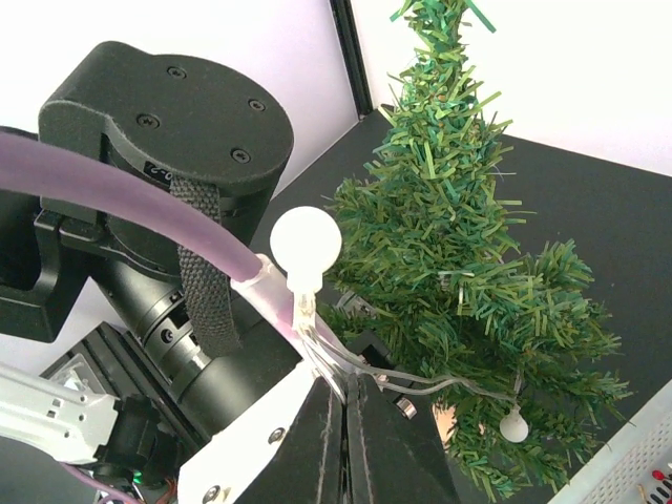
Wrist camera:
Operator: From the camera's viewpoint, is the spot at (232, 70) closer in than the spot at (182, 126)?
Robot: No.
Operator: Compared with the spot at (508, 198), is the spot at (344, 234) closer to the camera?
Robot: Yes.
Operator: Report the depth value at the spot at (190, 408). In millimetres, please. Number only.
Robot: 167
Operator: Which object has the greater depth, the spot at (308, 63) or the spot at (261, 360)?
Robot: spot at (308, 63)
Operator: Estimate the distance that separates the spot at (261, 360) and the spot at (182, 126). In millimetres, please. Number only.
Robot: 91
